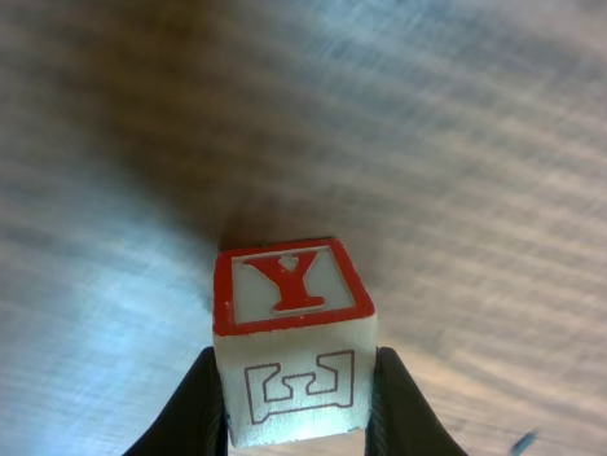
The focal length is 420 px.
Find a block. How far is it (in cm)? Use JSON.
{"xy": [294, 328], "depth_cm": 7.9}
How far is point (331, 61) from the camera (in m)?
0.083
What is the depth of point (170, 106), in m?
0.082
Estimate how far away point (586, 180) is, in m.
0.104
